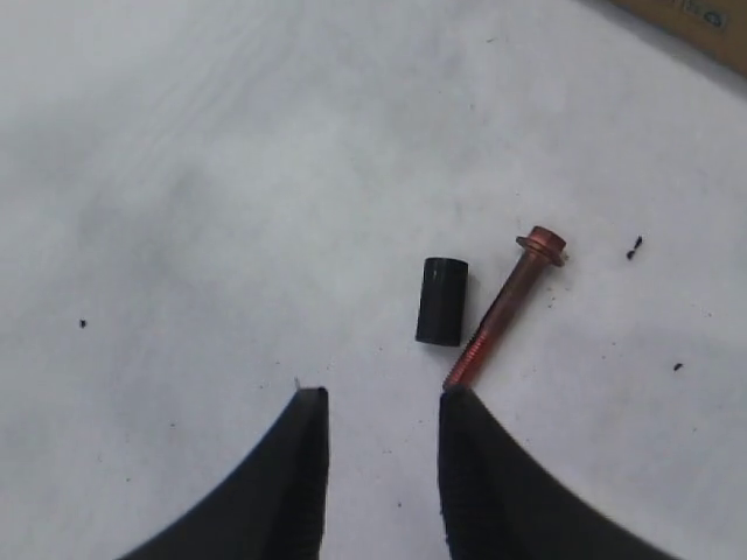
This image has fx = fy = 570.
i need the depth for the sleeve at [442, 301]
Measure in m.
roughly 0.224 metres
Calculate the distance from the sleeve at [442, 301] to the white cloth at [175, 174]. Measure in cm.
roughly 14.5 centimetres
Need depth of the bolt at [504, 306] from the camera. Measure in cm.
roughly 22.3 centimetres
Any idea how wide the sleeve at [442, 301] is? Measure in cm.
roughly 1.8 centimetres
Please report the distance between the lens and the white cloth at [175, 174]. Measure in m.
roughly 0.275 metres
